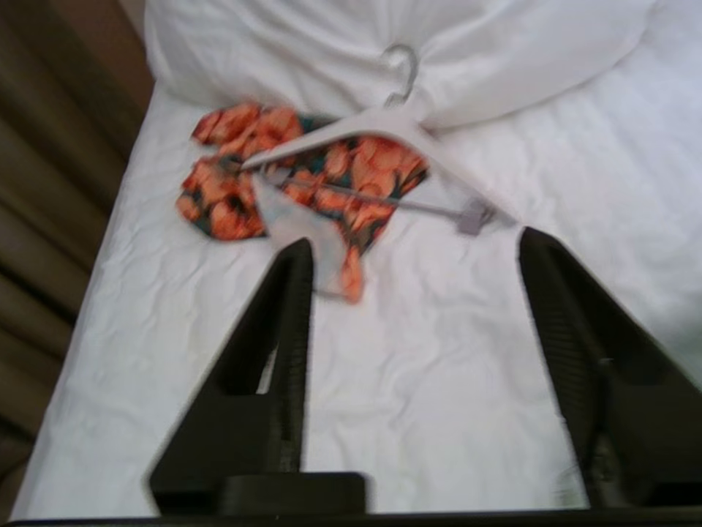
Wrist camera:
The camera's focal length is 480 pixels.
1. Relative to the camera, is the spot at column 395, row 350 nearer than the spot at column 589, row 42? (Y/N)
Y
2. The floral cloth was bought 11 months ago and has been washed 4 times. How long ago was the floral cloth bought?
11 months ago
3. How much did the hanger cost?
Can't tell from the photo.
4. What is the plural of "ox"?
Oxen
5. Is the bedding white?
Yes, the bedding is white.
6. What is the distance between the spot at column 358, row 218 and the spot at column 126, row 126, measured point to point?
56.6 inches
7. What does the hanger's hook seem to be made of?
The hook seems to be made of metal.
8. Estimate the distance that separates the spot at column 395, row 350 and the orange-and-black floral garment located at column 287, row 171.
14.1 inches
